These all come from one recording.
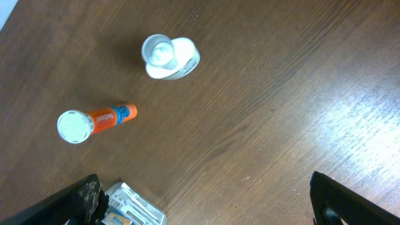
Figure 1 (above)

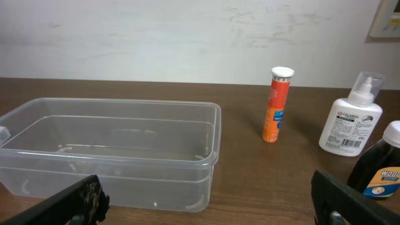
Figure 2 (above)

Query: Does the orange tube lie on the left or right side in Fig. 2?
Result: right
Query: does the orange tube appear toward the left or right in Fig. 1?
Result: left
